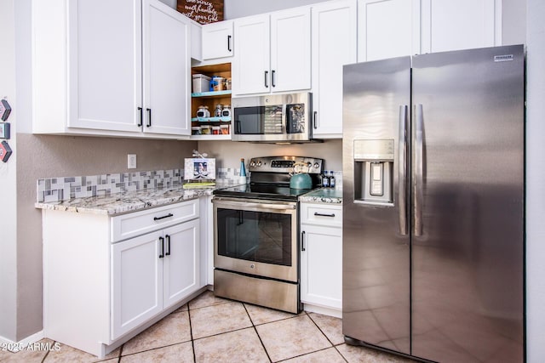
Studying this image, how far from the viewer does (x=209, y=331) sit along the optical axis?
212 cm

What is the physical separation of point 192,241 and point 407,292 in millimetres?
1492

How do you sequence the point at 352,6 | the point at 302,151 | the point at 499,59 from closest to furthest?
the point at 499,59 → the point at 352,6 → the point at 302,151

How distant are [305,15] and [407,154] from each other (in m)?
1.36

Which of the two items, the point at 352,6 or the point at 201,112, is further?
the point at 201,112

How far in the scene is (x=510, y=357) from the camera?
5.14ft

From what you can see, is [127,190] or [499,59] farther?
[127,190]

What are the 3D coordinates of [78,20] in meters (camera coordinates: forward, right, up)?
(1.82, -1.07, 0.89)

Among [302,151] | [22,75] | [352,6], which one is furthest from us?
[302,151]

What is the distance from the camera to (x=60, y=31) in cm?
178

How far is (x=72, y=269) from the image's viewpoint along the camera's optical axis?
74.8 inches

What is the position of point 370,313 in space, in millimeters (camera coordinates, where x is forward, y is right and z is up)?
(1868, 558, -749)

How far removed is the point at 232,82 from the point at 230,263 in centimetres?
146

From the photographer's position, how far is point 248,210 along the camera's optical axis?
2408mm

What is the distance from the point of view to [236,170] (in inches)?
125

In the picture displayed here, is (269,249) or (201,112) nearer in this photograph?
(269,249)

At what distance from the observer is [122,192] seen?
2.48m

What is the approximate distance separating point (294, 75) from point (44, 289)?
2.18 meters

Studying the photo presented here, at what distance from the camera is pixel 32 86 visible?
1.90m

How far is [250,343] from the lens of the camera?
6.53 feet

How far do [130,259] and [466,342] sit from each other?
1.84 m

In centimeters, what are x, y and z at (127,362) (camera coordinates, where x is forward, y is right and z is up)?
(181, -80, -100)

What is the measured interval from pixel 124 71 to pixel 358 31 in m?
1.58
